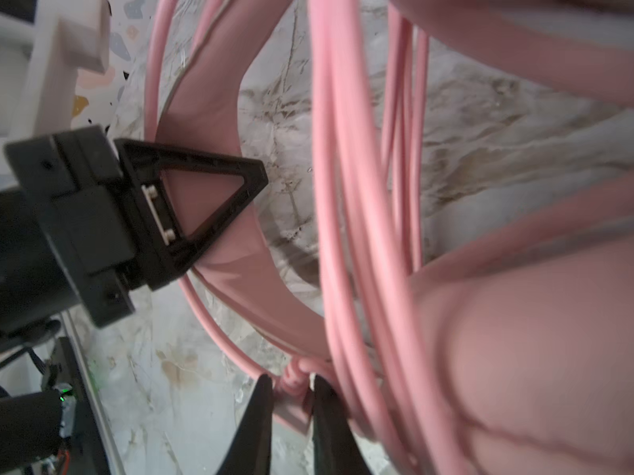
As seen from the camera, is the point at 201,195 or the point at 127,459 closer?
the point at 201,195

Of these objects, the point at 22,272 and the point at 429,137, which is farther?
the point at 429,137

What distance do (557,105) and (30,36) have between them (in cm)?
21.5

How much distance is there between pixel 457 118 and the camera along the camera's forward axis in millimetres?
139

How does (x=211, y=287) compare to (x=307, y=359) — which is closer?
(x=307, y=359)

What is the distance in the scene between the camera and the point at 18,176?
7.5 cm

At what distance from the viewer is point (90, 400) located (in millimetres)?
271

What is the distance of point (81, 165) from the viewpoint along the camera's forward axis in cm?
8.5

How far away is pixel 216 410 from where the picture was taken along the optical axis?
0.181 metres

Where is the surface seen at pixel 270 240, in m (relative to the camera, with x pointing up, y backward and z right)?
(-0.002, -0.185, -0.033)

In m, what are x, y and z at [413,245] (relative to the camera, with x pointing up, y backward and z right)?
(-0.003, -0.134, 0.046)

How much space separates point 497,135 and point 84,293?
179mm

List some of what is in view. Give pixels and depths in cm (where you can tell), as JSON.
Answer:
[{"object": "thin pink cable", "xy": [359, 206]}, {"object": "flat pink headband", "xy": [207, 102], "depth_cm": 12.9}]

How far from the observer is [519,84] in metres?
0.129

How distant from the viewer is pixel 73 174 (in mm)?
83

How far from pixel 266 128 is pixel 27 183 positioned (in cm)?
15.5

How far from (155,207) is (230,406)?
13.3cm

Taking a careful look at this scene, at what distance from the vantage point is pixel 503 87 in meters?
0.132
